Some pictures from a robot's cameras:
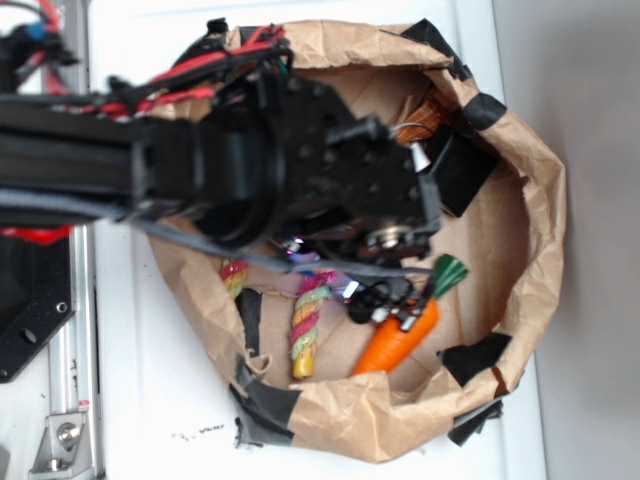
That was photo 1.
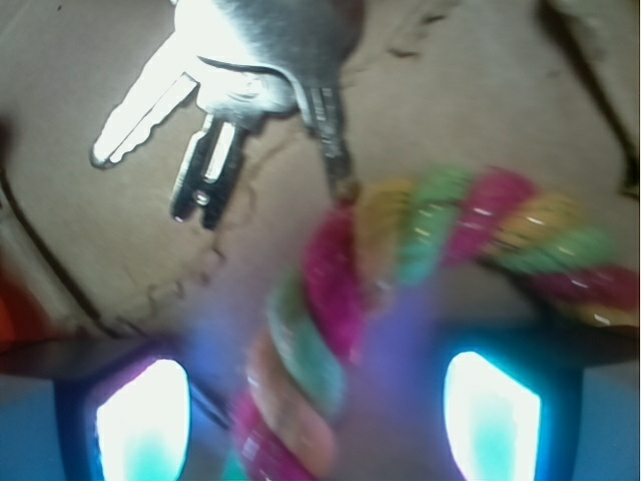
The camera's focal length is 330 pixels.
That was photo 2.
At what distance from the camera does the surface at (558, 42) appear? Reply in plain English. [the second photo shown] Approximately 6.1 centimeters.
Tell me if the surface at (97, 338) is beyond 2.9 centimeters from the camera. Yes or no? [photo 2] Yes.
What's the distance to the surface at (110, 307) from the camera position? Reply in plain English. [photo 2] Somewhere near 6.3 centimeters.
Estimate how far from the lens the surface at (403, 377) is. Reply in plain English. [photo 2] I'd estimate 6.9 centimeters.
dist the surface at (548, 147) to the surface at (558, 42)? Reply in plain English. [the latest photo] I'd say 2.2 centimeters.
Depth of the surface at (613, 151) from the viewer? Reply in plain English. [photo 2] About 6.4 centimeters from the camera.
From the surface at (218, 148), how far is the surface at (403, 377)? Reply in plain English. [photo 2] That's roughly 5.9 centimeters.
